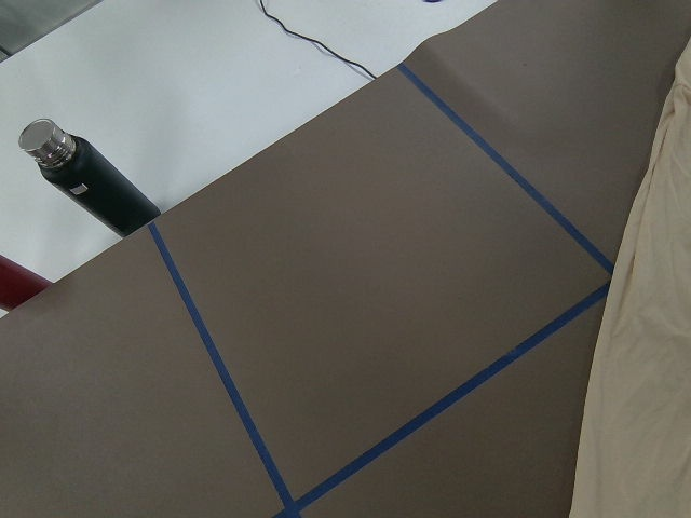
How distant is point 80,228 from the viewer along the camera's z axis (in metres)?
0.821

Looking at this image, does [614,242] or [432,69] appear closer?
[614,242]

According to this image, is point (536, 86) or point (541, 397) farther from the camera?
point (536, 86)

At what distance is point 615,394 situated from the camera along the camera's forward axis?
0.467 m

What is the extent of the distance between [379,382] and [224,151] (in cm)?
49.5

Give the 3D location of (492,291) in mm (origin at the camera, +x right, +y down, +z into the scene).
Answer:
(156, 32, 534)

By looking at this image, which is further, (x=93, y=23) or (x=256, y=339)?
(x=93, y=23)

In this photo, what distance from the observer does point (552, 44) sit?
65.5cm

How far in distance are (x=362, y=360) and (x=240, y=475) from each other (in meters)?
0.168

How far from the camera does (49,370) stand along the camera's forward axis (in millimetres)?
601

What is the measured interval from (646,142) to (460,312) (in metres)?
0.294

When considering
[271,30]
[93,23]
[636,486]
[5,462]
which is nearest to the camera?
[636,486]

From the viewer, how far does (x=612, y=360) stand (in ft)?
1.574

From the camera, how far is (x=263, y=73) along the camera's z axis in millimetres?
885

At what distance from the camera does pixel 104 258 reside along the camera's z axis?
65.5 centimetres

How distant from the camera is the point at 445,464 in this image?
47.5 centimetres

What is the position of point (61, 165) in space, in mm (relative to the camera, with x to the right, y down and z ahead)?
(-353, -120, 621)

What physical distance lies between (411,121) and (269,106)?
0.305 m

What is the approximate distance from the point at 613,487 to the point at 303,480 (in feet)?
0.923

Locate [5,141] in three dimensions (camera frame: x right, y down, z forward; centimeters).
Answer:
(-64.5, -22.8, 94.8)

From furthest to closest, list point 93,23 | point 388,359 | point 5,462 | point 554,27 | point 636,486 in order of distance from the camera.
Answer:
point 93,23, point 554,27, point 5,462, point 388,359, point 636,486

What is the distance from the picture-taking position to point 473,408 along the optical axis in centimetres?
49.0

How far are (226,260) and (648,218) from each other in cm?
47.6
